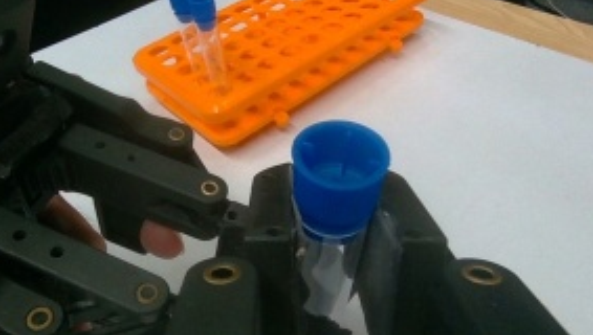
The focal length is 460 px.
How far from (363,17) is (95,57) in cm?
28.5

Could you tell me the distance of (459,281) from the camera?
6.9 cm

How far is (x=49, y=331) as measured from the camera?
0.09m

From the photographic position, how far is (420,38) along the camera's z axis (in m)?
0.43

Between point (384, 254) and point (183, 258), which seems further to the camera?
point (183, 258)

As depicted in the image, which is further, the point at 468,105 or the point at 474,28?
the point at 474,28

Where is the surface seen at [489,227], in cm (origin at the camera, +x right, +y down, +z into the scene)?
(11.5, 3.6, 27.4)

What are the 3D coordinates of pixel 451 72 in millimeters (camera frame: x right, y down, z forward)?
(130, -80, 390)

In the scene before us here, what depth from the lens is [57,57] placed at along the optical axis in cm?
48.6

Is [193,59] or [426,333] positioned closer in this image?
[426,333]

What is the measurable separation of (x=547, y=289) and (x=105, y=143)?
229mm

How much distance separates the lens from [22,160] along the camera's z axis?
12.4cm

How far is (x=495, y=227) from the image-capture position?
0.898ft

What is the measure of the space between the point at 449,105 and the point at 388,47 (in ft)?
0.27

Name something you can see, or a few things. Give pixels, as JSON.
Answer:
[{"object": "blue cap", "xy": [340, 174]}]

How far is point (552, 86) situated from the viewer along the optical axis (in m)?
0.36

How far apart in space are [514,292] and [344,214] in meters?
0.03

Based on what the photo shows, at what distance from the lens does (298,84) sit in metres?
0.36
